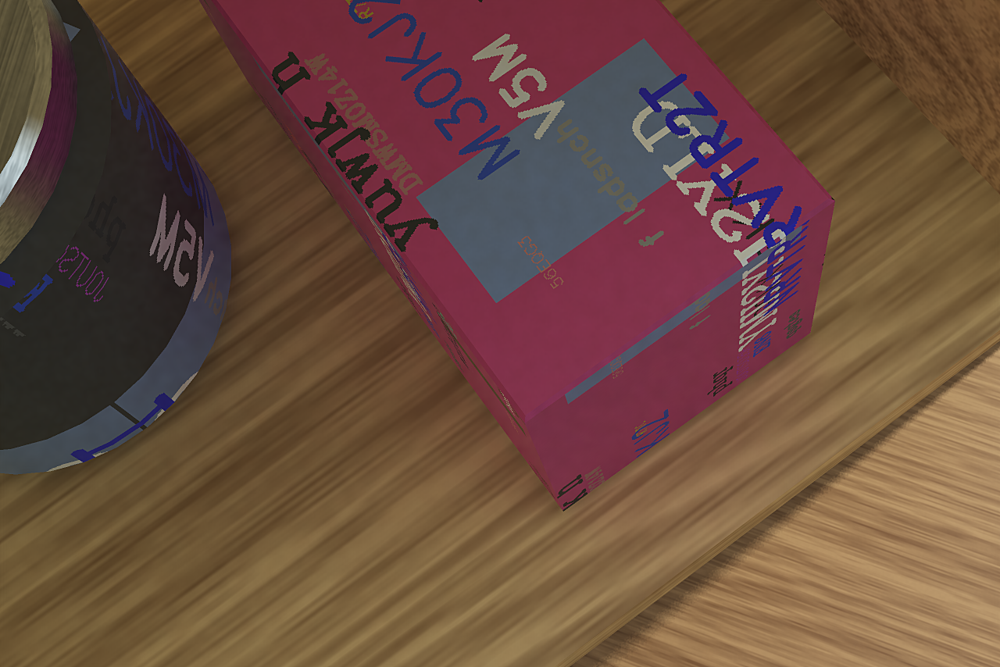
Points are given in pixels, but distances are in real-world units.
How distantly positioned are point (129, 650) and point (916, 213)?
190mm

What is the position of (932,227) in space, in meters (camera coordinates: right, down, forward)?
(0.092, -0.022, 0.336)

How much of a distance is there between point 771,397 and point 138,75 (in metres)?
0.166

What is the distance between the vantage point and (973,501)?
330mm

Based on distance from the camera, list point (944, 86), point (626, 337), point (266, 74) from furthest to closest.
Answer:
point (944, 86) → point (266, 74) → point (626, 337)

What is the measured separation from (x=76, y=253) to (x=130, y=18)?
121 millimetres

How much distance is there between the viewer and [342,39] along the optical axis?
0.285 meters

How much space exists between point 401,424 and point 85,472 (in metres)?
0.070

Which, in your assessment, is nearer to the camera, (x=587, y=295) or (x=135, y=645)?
(x=587, y=295)

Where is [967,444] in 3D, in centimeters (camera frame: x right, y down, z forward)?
(9.9, 2.3, 33.3)

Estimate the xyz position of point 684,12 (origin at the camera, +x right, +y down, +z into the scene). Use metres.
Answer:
(0.042, -0.073, 0.359)

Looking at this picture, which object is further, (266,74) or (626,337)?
(266,74)

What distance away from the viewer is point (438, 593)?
1.066 feet

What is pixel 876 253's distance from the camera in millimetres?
336

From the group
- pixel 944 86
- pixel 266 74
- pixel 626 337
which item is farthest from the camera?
pixel 944 86

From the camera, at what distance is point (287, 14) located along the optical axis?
0.945 feet

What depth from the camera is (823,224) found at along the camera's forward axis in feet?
0.891

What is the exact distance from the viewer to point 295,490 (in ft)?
1.101

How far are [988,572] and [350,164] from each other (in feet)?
0.514

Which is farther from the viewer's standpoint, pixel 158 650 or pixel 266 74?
pixel 158 650

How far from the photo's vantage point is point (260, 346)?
347 mm

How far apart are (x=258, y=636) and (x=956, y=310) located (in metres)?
0.160

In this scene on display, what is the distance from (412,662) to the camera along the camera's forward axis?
1.054 feet
